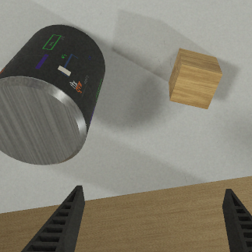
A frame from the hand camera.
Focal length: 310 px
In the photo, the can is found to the left of the gripper.
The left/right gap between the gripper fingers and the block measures 3 centimetres right.
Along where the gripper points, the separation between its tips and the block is 14 centimetres.
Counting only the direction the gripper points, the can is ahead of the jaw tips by 6 centimetres.
